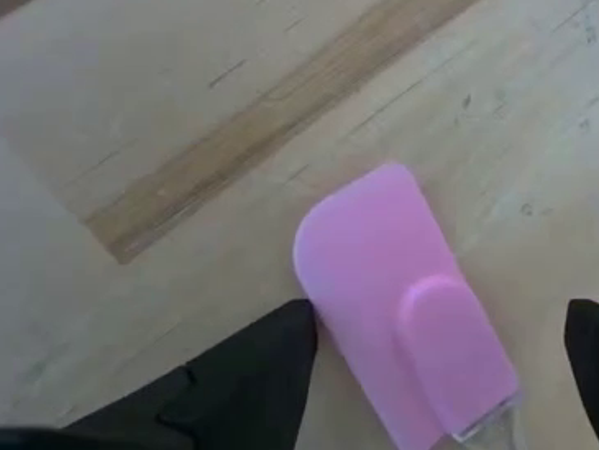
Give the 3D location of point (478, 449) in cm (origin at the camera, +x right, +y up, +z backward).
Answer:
(4.3, -5.4, -12.3)

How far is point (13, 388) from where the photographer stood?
0.111m

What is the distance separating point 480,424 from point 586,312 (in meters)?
0.044

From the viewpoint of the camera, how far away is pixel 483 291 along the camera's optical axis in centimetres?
11.7

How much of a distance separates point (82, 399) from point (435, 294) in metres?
0.074

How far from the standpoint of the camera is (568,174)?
0.116 m

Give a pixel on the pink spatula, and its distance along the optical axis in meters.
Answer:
(396, 306), 0.111 meters

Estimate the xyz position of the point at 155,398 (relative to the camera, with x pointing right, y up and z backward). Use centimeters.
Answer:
(-1.7, -2.1, -6.9)

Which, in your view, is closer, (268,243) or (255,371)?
(255,371)

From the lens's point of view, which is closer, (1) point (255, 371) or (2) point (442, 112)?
(1) point (255, 371)

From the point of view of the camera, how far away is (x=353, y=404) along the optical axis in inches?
4.66

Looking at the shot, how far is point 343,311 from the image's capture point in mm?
111

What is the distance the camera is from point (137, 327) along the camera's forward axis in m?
0.112

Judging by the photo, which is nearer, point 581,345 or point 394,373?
point 581,345

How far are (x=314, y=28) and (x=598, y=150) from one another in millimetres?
71

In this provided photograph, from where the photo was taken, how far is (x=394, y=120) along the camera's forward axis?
0.364 feet

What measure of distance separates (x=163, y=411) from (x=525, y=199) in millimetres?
89

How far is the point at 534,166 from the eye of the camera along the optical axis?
0.379 ft
